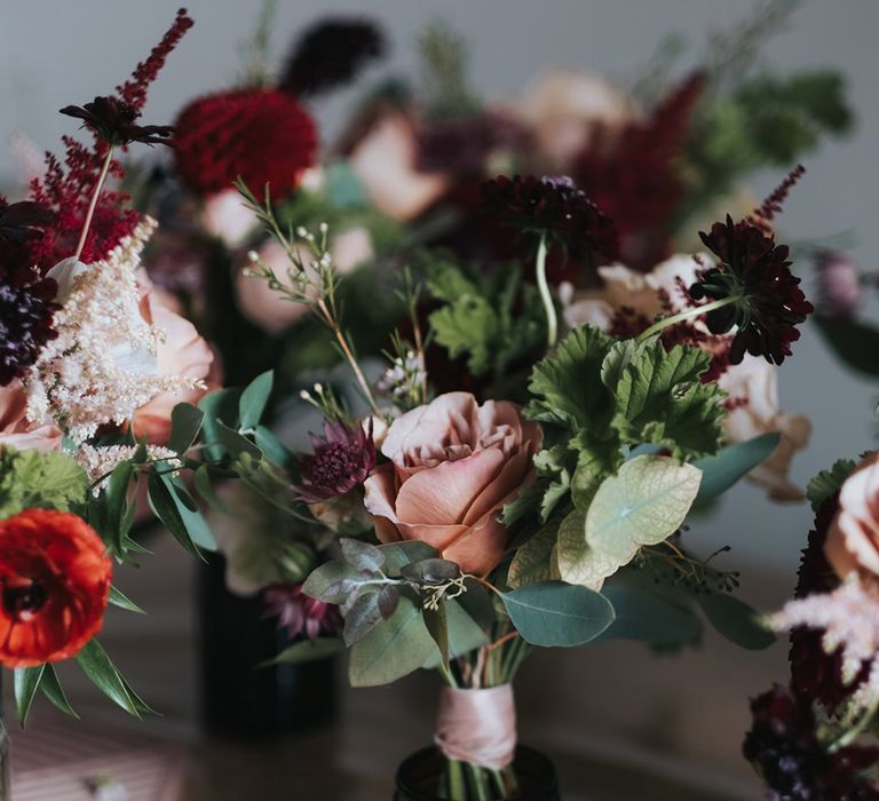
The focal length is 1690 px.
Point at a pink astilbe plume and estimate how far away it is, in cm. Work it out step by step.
Location: (86, 174)
Opposite edges: (45, 272), (182, 9)
Span in the image = √((182 - 45)² + (272 - 9)²) = 297 px
True span ≈ 12.3 cm
Depth = focal length × true span / span in the image = 1690 × 12.3 / 297 = 70.0 cm
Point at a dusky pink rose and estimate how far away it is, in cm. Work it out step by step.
Location: (453, 477)
Opposite edges: (408, 539), (506, 402)
Span in the image = √((506 - 408)² + (539 - 402)²) = 168 px
True span ≈ 6.9 cm
Depth = focal length × true span / span in the image = 1690 × 6.9 / 168 = 69.4 cm
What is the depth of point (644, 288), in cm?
75.5
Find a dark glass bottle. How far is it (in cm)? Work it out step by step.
Location: (244, 675)
Opposite edges: (198, 568), (294, 732)
Span in the image = √((294 - 198)² + (732 - 568)²) = 190 px
True span ≈ 11.2 cm
Depth = focal length × true span / span in the image = 1690 × 11.2 / 190 = 99.6 cm
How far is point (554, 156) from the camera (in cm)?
120.2
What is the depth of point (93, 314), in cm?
64.8
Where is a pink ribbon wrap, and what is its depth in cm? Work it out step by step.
Location: (477, 726)
Opposite edges: (440, 700), (514, 751)
Span in the image = √((514 - 440)² + (751 - 700)²) = 90 px
True span ≈ 4.0 cm
Depth = focal length × true span / span in the image = 1690 × 4.0 / 90 = 75.1 cm
